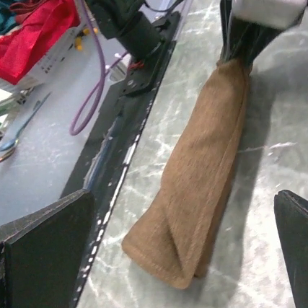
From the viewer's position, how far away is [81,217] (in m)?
0.141

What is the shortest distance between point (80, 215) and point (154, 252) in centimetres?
14.3

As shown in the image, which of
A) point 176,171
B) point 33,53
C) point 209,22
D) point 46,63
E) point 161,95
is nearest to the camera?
point 176,171

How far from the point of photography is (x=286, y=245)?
0.124m

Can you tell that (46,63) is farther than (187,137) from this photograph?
Yes

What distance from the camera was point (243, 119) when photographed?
11.89 inches

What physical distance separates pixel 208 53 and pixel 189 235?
300mm

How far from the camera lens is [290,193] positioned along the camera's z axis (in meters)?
0.126

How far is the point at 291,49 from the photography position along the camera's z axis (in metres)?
0.348

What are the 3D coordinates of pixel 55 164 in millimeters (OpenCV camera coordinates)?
(-161, 18, 547)

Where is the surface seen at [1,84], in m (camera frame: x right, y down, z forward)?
(-0.392, -0.179, 0.870)

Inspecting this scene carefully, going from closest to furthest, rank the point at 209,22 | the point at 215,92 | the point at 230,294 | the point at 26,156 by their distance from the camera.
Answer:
the point at 230,294 → the point at 215,92 → the point at 209,22 → the point at 26,156

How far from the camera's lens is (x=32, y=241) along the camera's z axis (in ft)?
0.326

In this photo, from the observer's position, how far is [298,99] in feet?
0.987

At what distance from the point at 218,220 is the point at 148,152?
6.32 inches

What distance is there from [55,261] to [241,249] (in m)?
0.179

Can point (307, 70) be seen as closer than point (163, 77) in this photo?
Yes

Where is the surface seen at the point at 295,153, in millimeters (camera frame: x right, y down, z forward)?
(128, -1, 268)

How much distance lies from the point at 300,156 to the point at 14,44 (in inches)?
26.28

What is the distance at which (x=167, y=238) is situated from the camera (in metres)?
0.265

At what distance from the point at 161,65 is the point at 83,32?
455 mm

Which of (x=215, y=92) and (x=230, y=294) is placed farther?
(x=215, y=92)

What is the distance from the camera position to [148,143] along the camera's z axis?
422 millimetres
